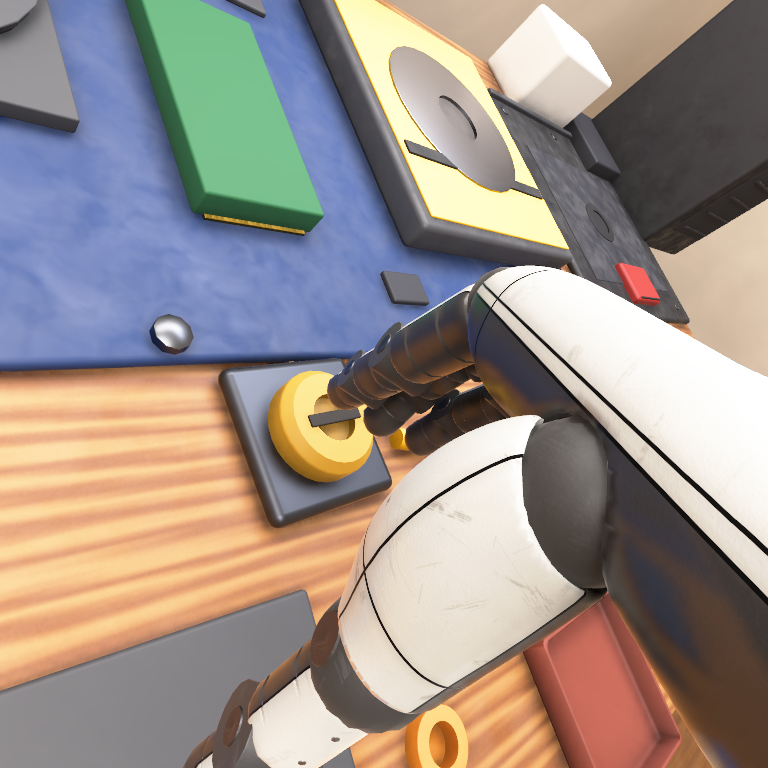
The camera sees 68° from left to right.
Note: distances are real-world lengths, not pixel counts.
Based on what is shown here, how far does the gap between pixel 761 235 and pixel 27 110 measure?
2.425 m

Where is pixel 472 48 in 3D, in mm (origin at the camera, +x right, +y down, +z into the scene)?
(289, -1097, 1870)

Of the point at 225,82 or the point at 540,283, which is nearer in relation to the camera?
the point at 540,283

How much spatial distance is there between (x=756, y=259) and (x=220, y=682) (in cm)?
243.7

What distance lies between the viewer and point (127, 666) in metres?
0.317

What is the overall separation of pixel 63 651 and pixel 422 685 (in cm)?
27.5

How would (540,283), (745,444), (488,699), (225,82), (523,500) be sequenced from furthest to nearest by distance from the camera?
(225,82) > (488,699) > (540,283) > (523,500) > (745,444)

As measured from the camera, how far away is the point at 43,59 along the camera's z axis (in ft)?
1.446

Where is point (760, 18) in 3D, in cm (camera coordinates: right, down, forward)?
(80.7, -78.4, 122.6)

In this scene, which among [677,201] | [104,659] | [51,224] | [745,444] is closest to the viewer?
[745,444]

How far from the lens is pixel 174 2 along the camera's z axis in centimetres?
55.8

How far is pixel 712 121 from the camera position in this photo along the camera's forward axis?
130.0 centimetres

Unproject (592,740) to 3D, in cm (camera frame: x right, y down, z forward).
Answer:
(19.5, 33.4, 53.6)

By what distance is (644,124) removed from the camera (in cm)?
140.1

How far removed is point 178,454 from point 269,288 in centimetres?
17.9

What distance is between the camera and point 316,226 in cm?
59.5

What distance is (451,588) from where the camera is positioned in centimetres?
10.5

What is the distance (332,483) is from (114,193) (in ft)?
0.932

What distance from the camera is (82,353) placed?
0.374 m

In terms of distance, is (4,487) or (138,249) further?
(138,249)

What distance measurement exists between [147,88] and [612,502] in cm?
57.7

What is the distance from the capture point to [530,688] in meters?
0.520

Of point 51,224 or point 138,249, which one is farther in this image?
point 138,249
